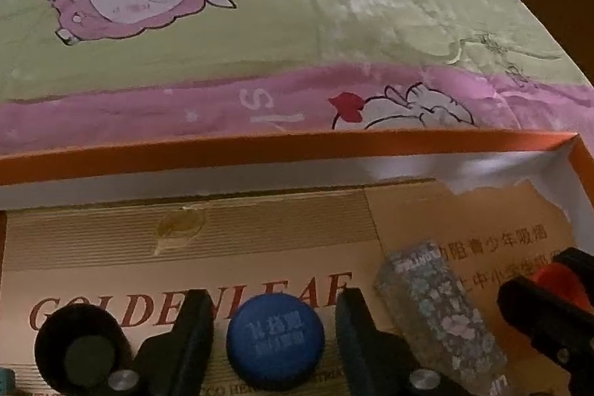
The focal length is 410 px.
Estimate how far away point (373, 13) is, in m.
0.254
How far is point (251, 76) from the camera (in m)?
0.201
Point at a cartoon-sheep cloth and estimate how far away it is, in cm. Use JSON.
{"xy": [215, 40], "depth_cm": 21.6}
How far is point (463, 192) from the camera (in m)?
0.171
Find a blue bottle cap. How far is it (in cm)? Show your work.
Pixel: (276, 341)
Edge pixels: (226, 342), (325, 342)
Span in the image = 325 - 226 = 99 px
Actual span ~ 2.9 cm
Distance = focal length * actual span / span in the image = 410 * 2.9 / 99 = 12.0 cm
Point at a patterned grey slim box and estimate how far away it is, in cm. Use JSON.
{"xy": [444, 316], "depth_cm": 11.8}
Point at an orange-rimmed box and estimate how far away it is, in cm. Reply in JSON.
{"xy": [215, 155], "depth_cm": 13.8}
